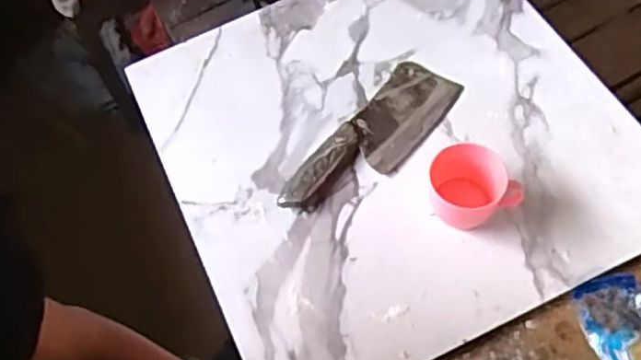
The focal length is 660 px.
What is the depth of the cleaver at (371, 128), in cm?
74.7
